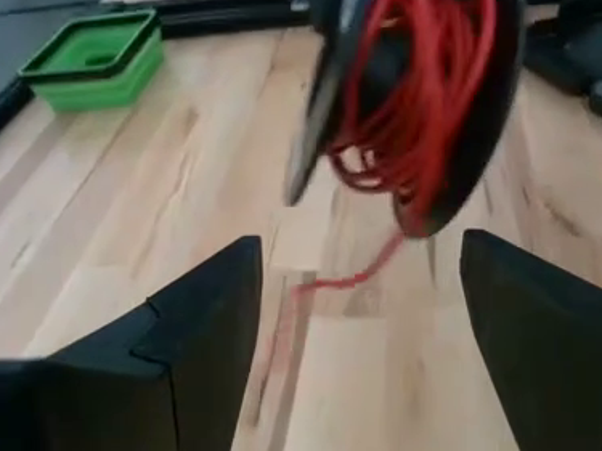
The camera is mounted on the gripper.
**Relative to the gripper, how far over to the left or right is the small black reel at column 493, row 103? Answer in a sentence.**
The lateral offset of the small black reel at column 493, row 103 from the gripper fingertips is 0.9 in right.

